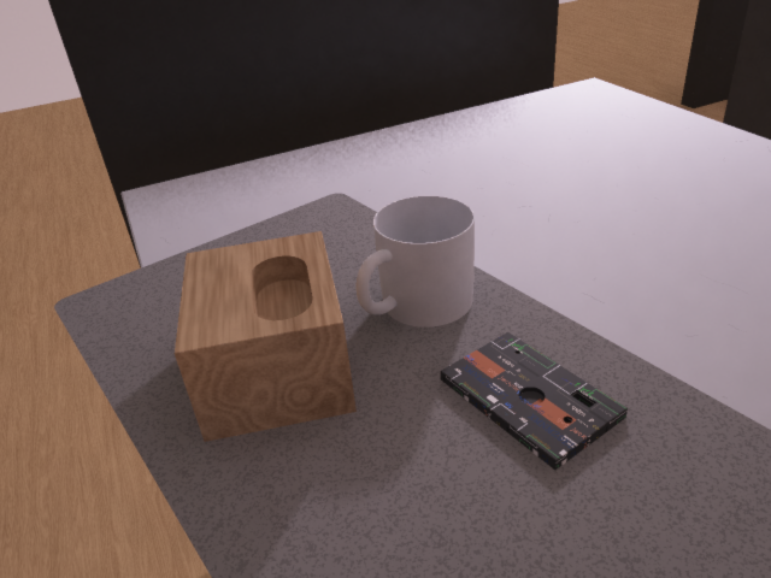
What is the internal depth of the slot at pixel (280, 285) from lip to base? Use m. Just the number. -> 0.02
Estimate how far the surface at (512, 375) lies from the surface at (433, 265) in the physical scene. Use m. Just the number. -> 0.10
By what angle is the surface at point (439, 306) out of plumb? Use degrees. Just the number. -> 2
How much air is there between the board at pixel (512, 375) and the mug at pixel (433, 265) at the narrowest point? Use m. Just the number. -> 0.04
